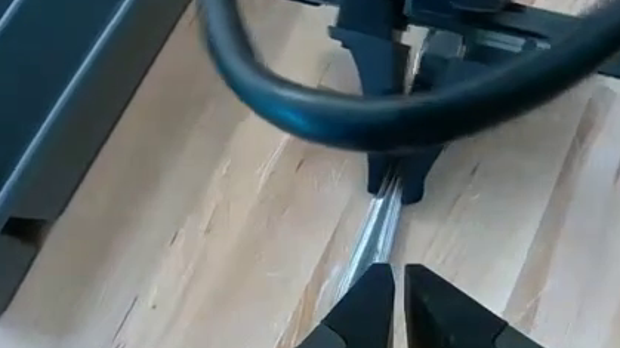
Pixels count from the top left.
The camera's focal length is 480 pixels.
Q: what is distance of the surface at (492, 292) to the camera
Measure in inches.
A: approx. 8.2 inches
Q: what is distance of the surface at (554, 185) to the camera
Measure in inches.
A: approx. 8.6 inches
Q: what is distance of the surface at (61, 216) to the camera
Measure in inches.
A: approx. 10.4 inches
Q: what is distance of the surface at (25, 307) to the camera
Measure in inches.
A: approx. 9.8 inches
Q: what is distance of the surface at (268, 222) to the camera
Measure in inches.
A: approx. 9.5 inches
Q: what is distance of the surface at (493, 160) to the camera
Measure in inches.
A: approx. 9.0 inches
